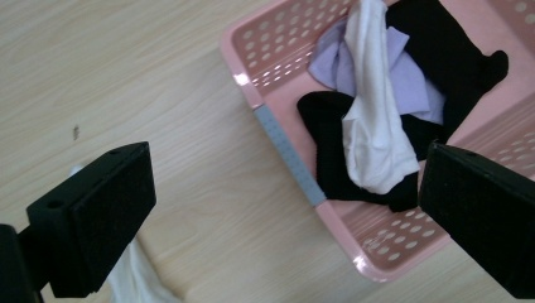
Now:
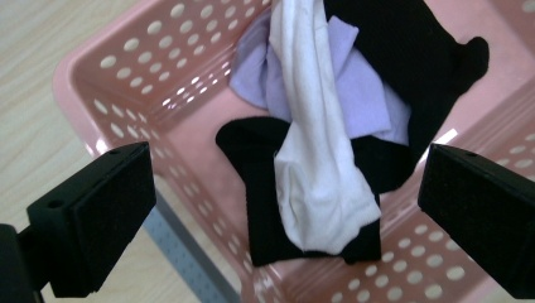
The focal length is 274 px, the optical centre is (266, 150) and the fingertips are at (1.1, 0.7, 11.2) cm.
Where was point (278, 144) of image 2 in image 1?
[345, 110]
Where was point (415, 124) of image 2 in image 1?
[449, 107]
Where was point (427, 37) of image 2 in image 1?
[460, 47]
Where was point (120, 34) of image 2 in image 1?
[262, 16]
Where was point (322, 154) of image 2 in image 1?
[381, 114]
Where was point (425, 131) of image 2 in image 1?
[458, 115]
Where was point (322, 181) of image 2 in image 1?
[380, 134]
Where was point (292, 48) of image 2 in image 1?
[364, 41]
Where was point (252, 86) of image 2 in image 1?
[326, 71]
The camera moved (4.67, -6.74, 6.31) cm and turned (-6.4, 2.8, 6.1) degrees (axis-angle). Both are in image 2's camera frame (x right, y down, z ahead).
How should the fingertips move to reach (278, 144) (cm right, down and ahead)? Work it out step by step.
Match in image 1: (345, 110)
Lens distortion: small
Corrected for the turn = (345, 110) rotated by (6.4, -2.8, -6.1) degrees = (326, 71)
Disparity in y = 71 - 144 = -73 px
Pixels from centre = 71 - 150 = -79 px
Depth = (focal length · move down - pixels from centre · move ahead) / disparity = (274 · (-6.74) - (-79) · 6.31) / (-73) = (-1846.76 - (-498.49)) / (-73) = -1348.27 / (-73) = 18.5 cm
Right of the camera = (x - centre x) · depth / focal length = (278 - 266) · 18.5 / 274 = 0.8 cm
Down from the camera = (y - centre y) · depth / focal length = (144 - 150) · 18.5 / 274 = -0.4 cm
From the fingertips = (right, down, depth) - fingertips = (0.8, -0.4, 18.5) - (1.1, 0.7, 11.2) = (-0.3, -1.1, 7.3) cm
Between the fingers? no
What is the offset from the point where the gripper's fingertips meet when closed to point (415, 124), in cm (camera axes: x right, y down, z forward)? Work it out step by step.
Match in image 1: (449, 107)
Lens distortion: small
Corrected for the turn = (449, 107) rotated by (6.4, -2.8, -6.1) degrees = (428, 58)
Disparity in y = 58 - 124 = -66 px
Pixels from centre = 58 - 150 = -92 px
Depth = (focal length · move down - pixels from centre · move ahead) / disparity = (274 · (-6.74) - (-92) · 6.31) / (-66) = (-1846.76 - (-580.52)) / (-66) = -1266.24 / (-66) = 19.2 cm
Right of the camera ≈ 10.6 cm
Down from the camera ≈ -1.9 cm
From the fingertips = (right, down, depth) - fingertips = (10.6, -1.9, 19.2) - (1.1, 0.7, 11.2) = (9.5, -2.6, 8.0) cm
Between the fingers? no
